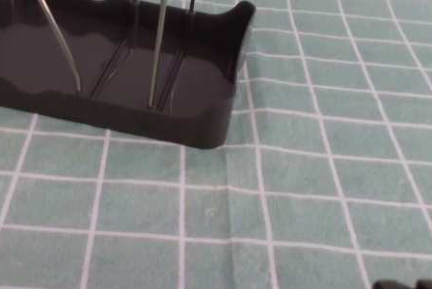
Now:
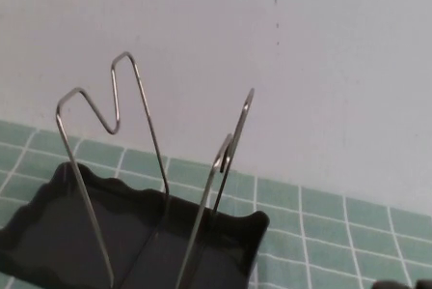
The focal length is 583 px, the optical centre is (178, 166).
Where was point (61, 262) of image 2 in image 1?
[19, 80]
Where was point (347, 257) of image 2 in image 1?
[347, 46]
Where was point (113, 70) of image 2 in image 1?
out of view
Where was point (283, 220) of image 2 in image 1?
[271, 19]
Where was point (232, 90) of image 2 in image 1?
out of view
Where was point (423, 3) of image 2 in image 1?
out of view
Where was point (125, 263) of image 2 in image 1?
[95, 75]
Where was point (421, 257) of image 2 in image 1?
[428, 38]
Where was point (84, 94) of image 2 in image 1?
out of view
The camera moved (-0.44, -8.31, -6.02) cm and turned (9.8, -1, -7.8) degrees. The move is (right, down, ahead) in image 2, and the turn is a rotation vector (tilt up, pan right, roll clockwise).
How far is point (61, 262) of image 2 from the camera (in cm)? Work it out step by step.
Match in image 1: (19, 80)
Lens distortion: small
With the camera's turn undone = (19, 80) rotated by (-9.8, 1, 7.8) degrees = (38, 161)
Shift in y = 161 − 262 = -101 px
Pixels from centre = 161 − 166 = -5 px
Depth = (focal length × move down − pixels from centre × move ahead) ÷ shift = (583 × (-8.31) − (-5) × (-6.02)) ÷ (-101) = (-4844.73 − 30.1) ÷ (-101) = -4874.83 ÷ (-101) = 48.3 cm
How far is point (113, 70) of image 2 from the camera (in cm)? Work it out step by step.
Match in image 1: out of view, so can't triangulate
Depth by eye ≈ 60.2 cm
